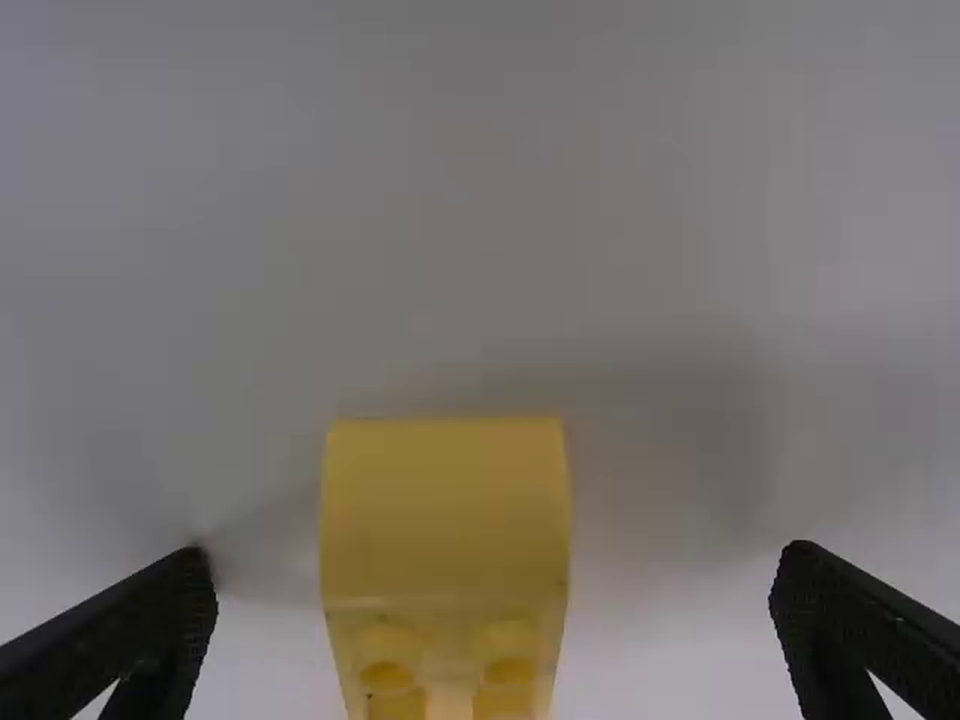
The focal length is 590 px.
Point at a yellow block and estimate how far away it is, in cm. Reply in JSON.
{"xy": [446, 518], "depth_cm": 7.8}
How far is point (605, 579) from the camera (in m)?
0.10
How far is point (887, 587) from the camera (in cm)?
7.5
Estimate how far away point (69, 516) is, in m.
0.09
